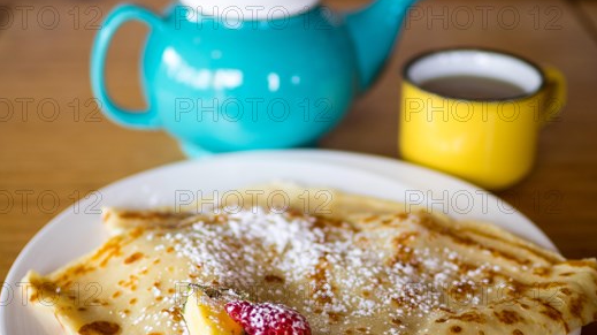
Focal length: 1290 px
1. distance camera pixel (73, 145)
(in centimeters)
85.3
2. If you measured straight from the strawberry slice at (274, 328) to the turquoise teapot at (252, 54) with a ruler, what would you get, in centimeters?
21.0
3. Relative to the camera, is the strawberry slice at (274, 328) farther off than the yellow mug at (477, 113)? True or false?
False
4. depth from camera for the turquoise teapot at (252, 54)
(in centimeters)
77.8
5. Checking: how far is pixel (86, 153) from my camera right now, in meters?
0.845
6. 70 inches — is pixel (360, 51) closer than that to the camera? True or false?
True
